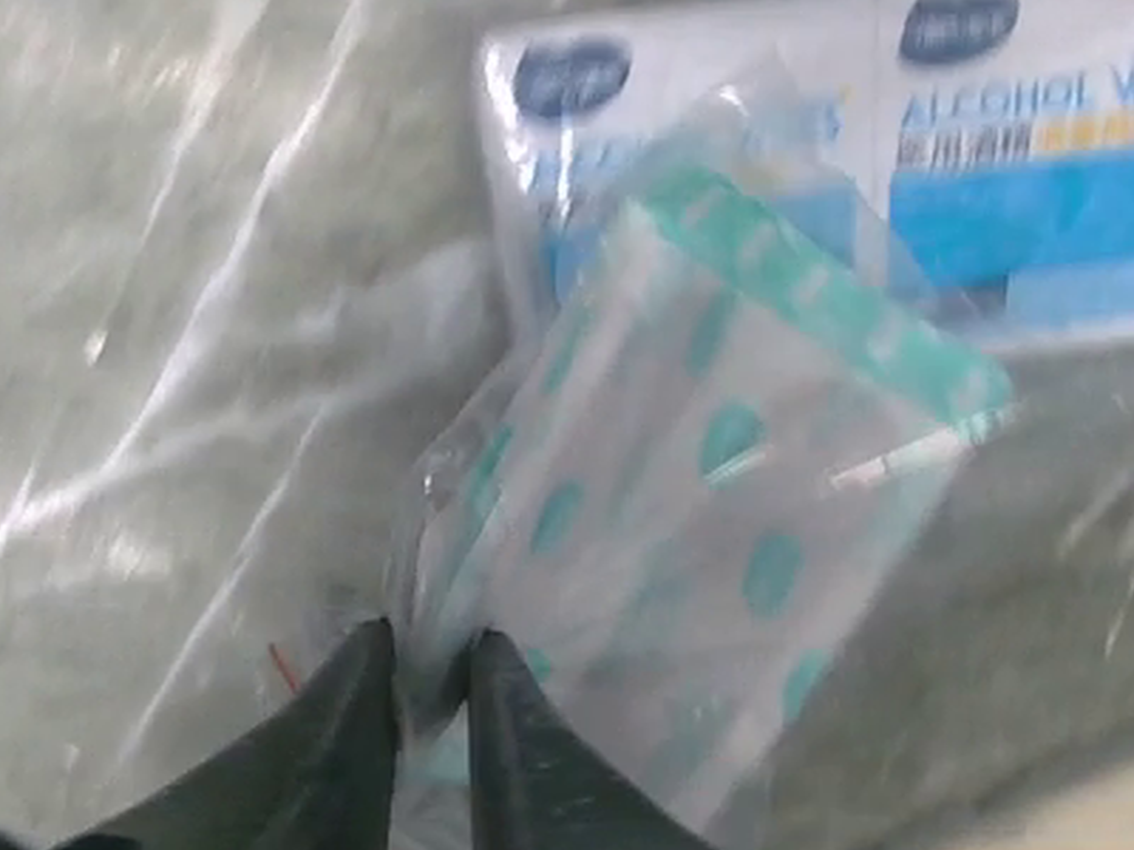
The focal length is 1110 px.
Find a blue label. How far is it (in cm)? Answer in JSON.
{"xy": [574, 80], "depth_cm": 14.0}
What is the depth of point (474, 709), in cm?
11.8
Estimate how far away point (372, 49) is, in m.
0.140
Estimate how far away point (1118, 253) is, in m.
0.152
